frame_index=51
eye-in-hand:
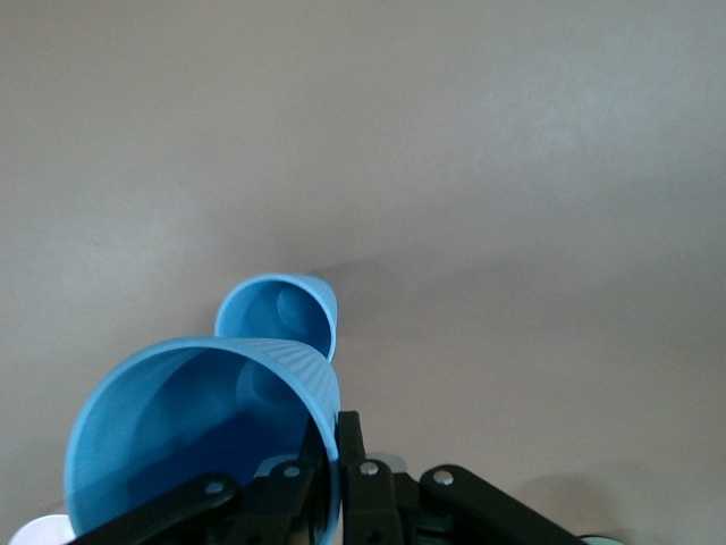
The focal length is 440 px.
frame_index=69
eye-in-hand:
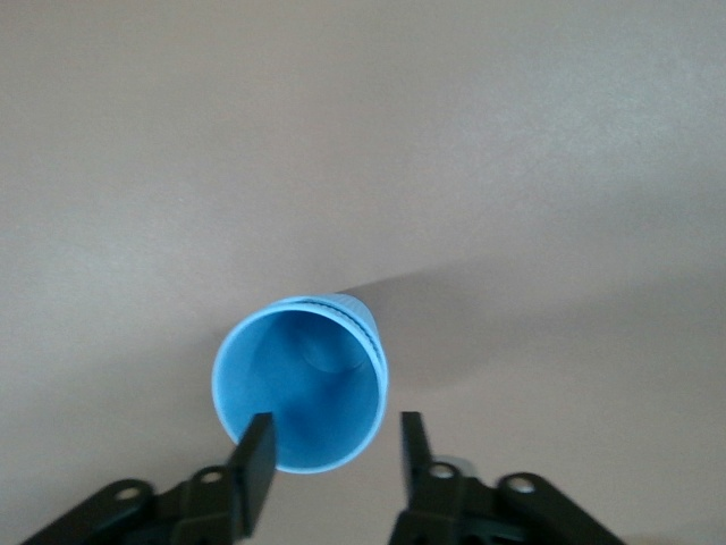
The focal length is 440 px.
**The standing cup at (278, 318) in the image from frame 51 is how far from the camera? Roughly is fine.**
14 inches

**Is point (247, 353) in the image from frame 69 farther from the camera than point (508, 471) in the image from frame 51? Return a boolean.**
false

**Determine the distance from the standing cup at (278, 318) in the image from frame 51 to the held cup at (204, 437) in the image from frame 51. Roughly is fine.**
7 inches

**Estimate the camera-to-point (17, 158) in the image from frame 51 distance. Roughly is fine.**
16 inches

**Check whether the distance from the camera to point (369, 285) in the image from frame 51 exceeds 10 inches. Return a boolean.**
true

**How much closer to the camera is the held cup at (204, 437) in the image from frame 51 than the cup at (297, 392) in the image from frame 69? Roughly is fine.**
2 inches

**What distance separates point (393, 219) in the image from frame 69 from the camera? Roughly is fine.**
12 inches

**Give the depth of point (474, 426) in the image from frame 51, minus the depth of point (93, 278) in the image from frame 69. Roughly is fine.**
2 inches

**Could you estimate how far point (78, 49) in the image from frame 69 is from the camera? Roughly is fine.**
13 inches

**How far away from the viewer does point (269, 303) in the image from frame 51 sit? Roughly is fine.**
14 inches

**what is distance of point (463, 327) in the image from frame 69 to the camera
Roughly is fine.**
13 inches

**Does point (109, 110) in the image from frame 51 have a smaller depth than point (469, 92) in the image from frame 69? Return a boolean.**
false

